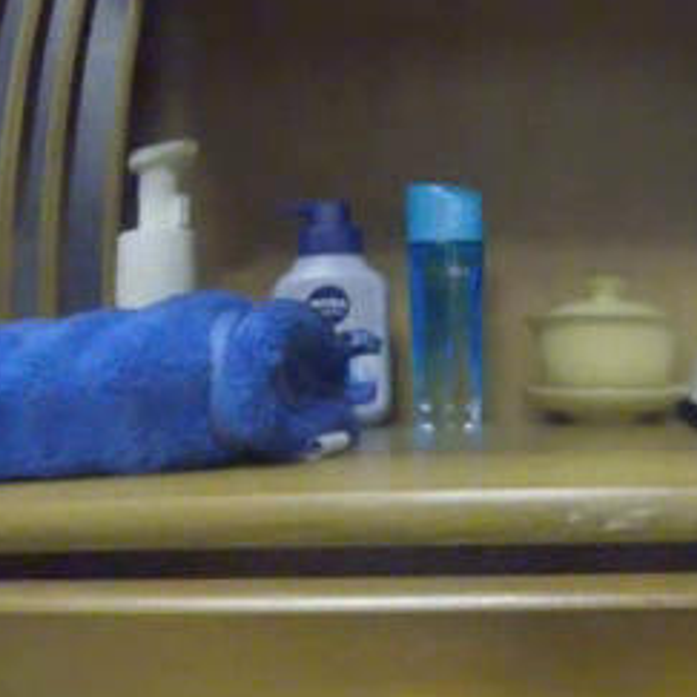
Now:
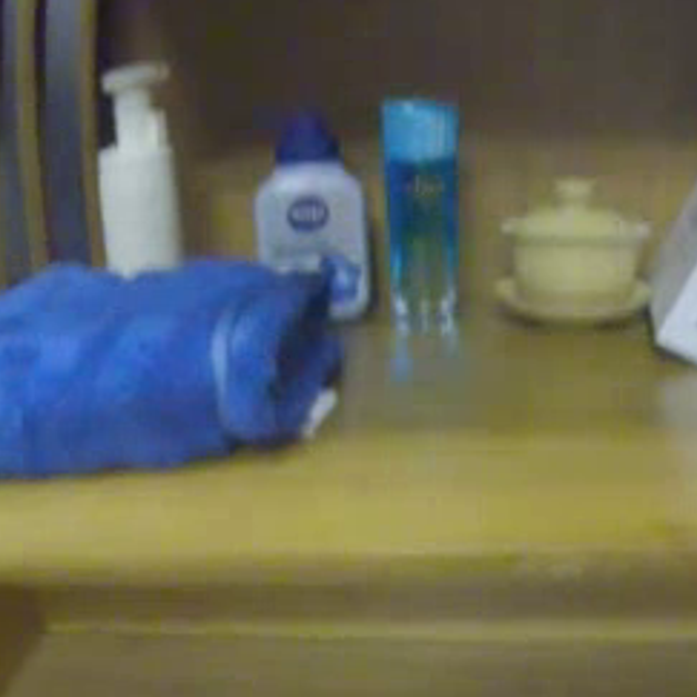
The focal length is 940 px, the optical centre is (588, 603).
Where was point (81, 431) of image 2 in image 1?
[57, 417]
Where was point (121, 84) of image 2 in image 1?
[148, 160]
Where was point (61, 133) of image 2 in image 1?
[83, 223]
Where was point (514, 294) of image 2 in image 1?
[546, 385]
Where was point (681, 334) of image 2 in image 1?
out of view
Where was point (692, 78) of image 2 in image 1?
out of view
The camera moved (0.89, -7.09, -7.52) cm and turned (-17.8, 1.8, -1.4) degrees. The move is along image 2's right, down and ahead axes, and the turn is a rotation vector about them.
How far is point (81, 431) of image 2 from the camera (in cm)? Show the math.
In image 1: (57, 417)
Lens distortion: too large to triangulate
Estimated depth ≈ 28.4 cm
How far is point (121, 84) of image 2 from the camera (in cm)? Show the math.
In image 1: (148, 160)
Lens distortion: too large to triangulate
Estimated depth ≈ 36.7 cm
